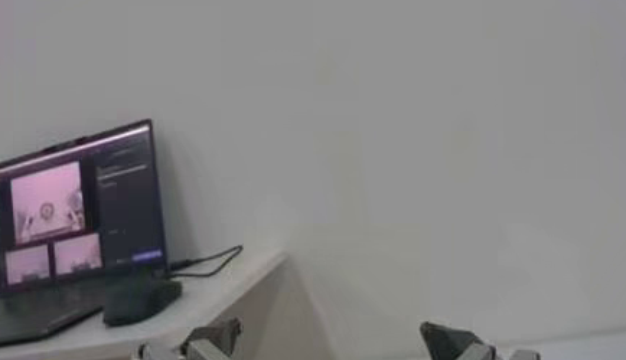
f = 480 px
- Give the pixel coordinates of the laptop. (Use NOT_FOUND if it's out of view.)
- (80, 225)
